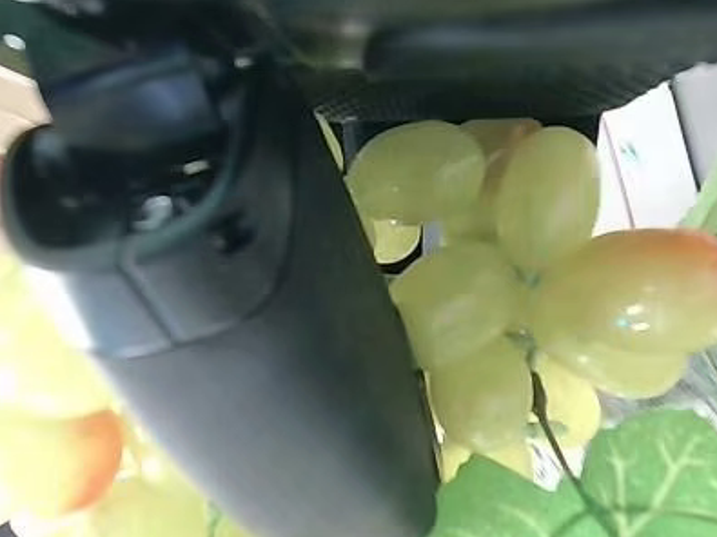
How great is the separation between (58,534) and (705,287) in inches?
4.51

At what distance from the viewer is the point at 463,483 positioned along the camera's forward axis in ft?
0.287

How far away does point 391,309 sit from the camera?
8.2 centimetres

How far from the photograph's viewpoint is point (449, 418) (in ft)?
0.305

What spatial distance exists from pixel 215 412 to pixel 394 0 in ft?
0.158

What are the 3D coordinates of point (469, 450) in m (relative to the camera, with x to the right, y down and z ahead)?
(0.019, 0.031, 0.093)

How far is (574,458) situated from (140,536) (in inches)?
2.90

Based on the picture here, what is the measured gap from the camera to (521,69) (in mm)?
62

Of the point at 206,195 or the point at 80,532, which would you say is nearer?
the point at 206,195

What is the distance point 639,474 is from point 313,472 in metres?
0.049

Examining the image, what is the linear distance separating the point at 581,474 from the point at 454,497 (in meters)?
0.020

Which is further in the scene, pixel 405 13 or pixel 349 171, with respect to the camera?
pixel 349 171

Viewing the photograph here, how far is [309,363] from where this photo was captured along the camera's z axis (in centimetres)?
6.5

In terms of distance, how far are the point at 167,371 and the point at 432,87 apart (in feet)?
0.159

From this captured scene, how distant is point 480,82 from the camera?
69mm

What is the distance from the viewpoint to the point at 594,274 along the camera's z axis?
0.295 ft

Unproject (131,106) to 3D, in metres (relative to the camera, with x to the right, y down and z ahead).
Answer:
(-0.022, -0.016, 0.056)

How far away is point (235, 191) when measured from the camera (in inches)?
2.17

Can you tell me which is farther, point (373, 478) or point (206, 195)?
point (373, 478)

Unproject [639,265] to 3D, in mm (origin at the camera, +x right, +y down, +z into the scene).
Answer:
(47, -1, 87)

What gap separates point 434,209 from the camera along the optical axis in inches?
3.74
